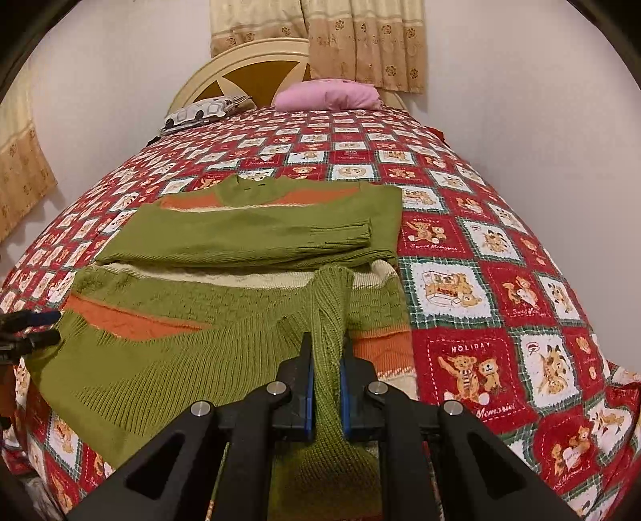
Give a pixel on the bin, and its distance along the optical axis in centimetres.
No bin in view, so I can't say.
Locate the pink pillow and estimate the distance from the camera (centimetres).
(x=329, y=94), 92 centimeters
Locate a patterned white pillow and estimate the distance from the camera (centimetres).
(x=200, y=112), 108 centimeters
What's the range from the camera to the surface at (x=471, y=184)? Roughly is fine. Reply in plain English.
Roughly 39 centimeters.
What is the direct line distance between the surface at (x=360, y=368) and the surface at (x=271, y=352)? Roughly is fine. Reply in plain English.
It's about 8 centimeters.
